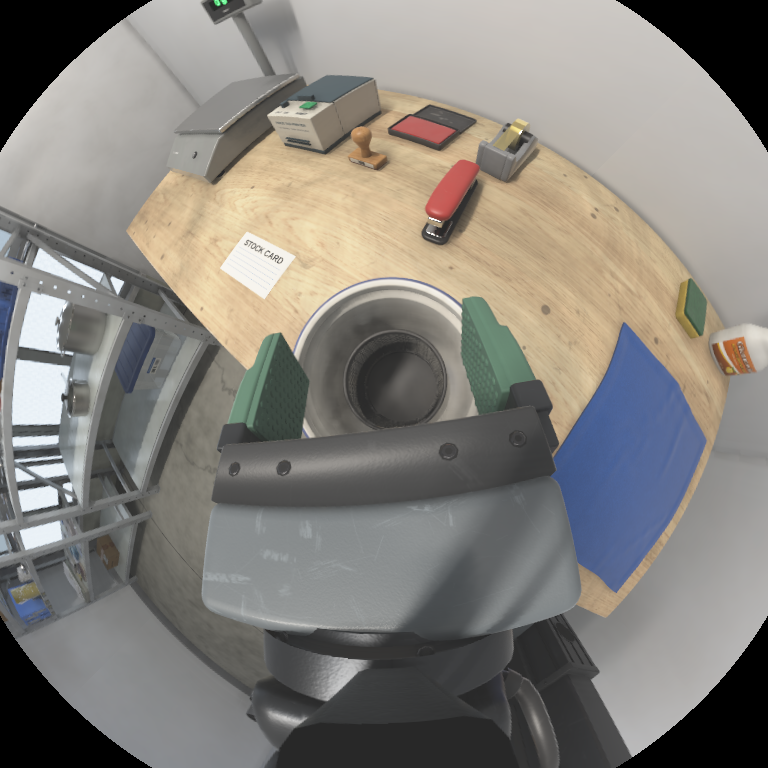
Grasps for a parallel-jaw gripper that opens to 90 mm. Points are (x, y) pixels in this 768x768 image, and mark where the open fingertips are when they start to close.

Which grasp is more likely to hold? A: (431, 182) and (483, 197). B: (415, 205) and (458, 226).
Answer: A

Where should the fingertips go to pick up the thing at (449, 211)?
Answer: [[430, 187], [476, 206]]

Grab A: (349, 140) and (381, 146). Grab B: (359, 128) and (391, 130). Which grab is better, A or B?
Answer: A

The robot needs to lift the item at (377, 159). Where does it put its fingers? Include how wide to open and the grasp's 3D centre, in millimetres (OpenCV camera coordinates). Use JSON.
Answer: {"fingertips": [[346, 143], [380, 145]], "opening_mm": 58, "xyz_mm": [-31, -366, 298]}

